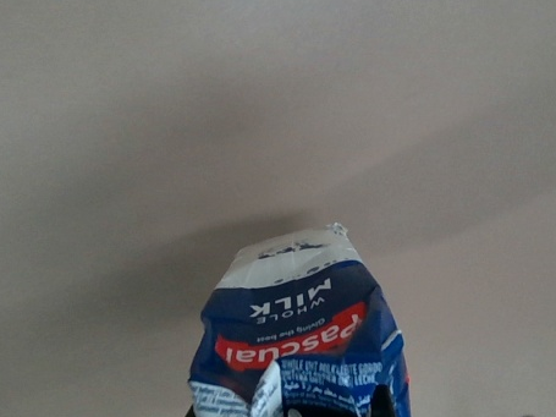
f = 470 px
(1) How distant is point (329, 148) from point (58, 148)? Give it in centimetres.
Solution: 20.4
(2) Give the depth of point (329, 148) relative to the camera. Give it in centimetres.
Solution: 37.6
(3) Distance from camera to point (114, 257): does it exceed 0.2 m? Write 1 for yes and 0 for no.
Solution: 1
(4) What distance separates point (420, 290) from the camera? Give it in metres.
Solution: 0.425
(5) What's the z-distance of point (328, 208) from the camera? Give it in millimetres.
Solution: 394
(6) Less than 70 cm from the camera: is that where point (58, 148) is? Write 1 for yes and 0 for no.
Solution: 1
